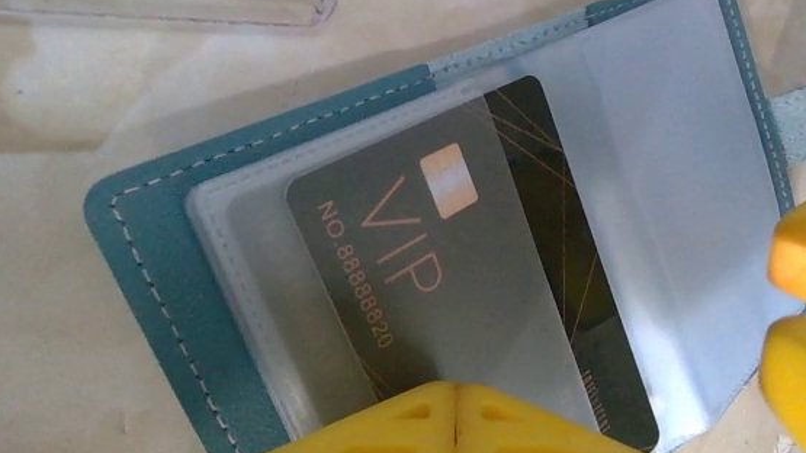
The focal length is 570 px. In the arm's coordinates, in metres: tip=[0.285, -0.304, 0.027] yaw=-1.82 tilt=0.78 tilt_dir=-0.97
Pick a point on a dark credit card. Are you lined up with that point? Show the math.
Dark credit card: at (418, 273)
Where the gripper would land if lowered straight down: (414, 397)
Gap right in the picture ≈ -0.006 m
Gap up in the picture ≈ 0.023 m
Picture right, in the arm's axes = (cos(yaw), sin(yaw)) = (cos(-1.82), sin(-1.82)) = (-0.247, -0.969)
Picture up, in the arm's axes = (-sin(yaw), cos(yaw)) = (0.969, -0.247)
Move = gap right * picture right + gap up * picture up = -0.006 * (-0.247, -0.969) + 0.023 * (0.969, -0.247) = (0.024, 0.000) m
New position = tip + move = (0.285, -0.304) + (0.024, 0.000) = (0.309, -0.304) m
Length of the move = sqrt(0.024^2 + 0.000^2) = 0.024 m
Lined up (within 0.02 m)? 0.024 >= 0.02, so no
